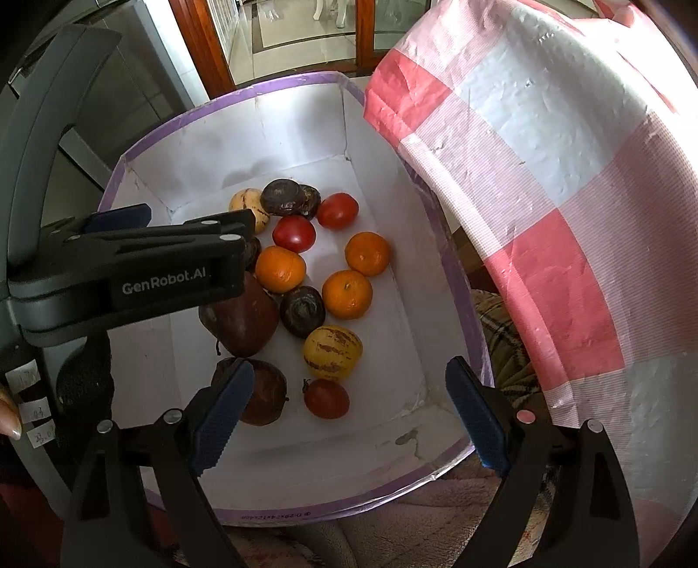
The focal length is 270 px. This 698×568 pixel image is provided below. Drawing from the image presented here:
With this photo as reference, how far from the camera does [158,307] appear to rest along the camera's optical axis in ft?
0.221

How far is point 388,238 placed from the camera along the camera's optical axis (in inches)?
9.49

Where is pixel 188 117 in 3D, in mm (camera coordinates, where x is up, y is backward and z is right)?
(173, -192, -163)

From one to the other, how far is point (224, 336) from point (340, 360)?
9.2 centimetres

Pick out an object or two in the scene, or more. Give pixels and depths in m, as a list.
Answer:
- box (418, 269): 0.194 m
- striped melon (332, 352): 0.205 m
- tomato (326, 399): 0.204 m

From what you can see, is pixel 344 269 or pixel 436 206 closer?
pixel 436 206

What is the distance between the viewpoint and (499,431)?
64mm

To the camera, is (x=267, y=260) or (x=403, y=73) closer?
(x=403, y=73)

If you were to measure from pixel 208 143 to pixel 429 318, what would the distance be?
28.1cm

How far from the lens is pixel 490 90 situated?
6.4cm

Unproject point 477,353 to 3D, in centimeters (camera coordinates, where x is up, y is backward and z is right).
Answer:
(-3.2, -12.3, 6.4)

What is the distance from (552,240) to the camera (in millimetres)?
68

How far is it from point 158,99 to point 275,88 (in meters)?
1.243

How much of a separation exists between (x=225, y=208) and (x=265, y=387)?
0.213 metres

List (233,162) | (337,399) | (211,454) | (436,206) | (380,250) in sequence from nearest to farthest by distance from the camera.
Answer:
1. (211,454)
2. (436,206)
3. (337,399)
4. (380,250)
5. (233,162)

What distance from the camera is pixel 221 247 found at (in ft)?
0.251

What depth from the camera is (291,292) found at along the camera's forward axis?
232 mm

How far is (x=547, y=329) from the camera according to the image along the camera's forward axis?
0.076m
